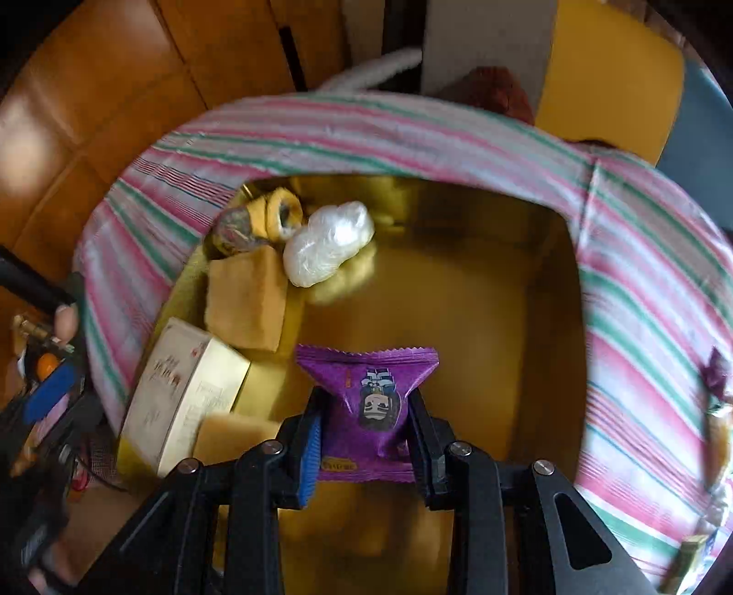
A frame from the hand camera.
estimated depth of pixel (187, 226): 0.286 meters.
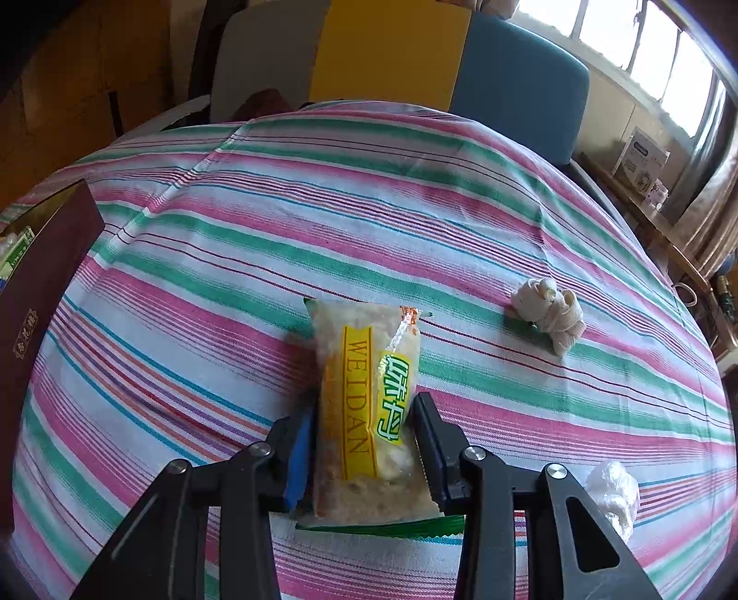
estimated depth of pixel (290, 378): 0.123 meters.
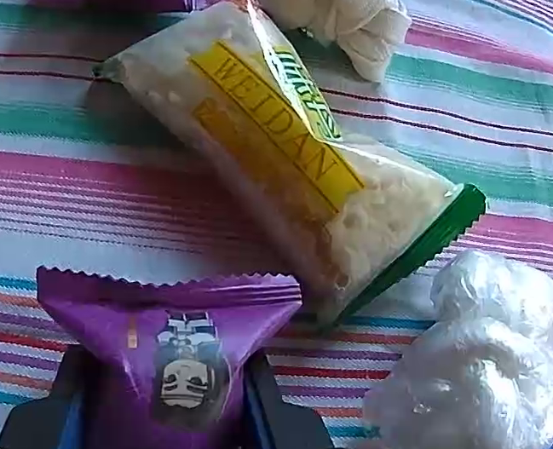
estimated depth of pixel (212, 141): 0.134 meters.
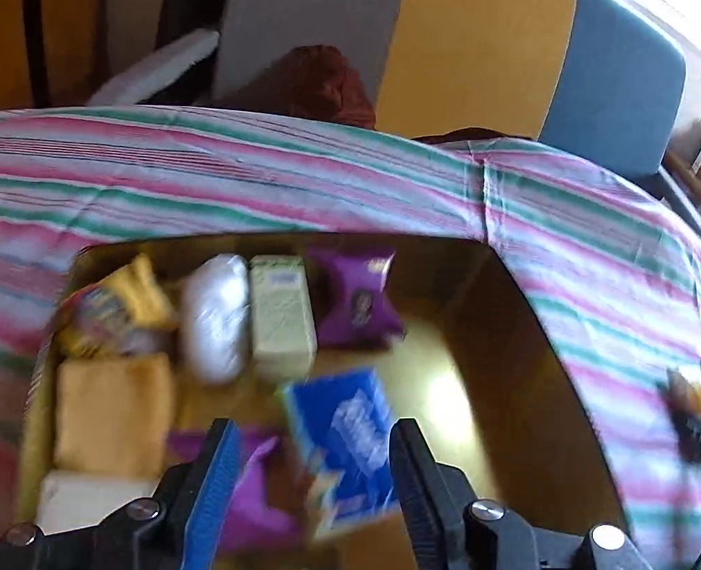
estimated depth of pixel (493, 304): 0.280 meters.
